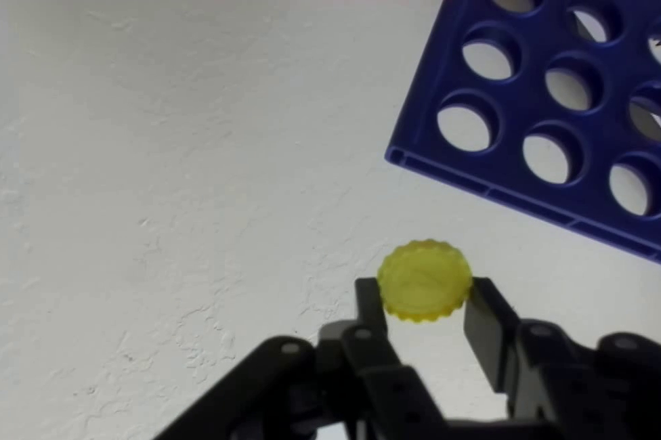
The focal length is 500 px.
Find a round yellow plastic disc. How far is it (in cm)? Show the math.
Location: (424, 273)
Edges: (421, 241), (428, 320)
Apparent size = sqrt((428 - 421)**2 + (320 - 241)**2) = 79 px
Actual size ~ 2.8 cm
Distance from the camera = focal length * actual size / apparent size = 500 * 2.8 / 79 = 17.7 cm
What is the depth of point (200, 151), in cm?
29.3
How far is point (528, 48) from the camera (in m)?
0.196
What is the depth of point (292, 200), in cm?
33.2
